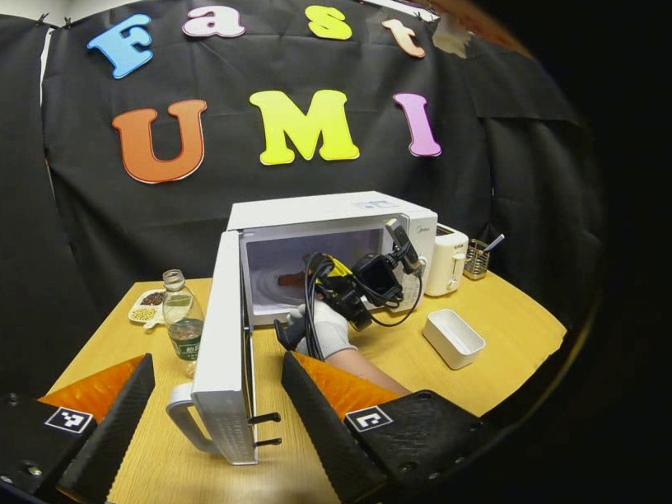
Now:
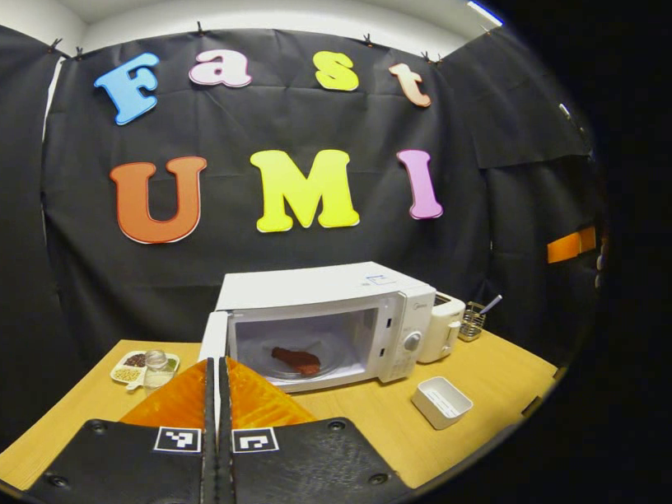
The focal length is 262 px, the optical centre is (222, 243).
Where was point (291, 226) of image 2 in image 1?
[294, 158]
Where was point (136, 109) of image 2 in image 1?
[132, 64]
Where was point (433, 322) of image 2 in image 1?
[438, 251]
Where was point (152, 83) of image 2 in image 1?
[146, 39]
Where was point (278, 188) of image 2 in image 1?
[279, 124]
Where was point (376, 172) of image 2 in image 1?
[374, 111]
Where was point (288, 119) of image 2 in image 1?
[284, 63]
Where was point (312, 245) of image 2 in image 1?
[315, 178]
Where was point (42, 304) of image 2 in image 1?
[56, 256]
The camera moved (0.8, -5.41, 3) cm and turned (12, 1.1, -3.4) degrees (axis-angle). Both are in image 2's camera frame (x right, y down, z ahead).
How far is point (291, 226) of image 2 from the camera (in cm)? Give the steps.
Match in image 1: (294, 158)
Lens distortion: too large to triangulate
Depth by eye ≈ 80.2 cm
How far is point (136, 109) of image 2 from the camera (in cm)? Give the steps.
Match in image 1: (132, 64)
Lens distortion: too large to triangulate
Depth by eye ≈ 76.7 cm
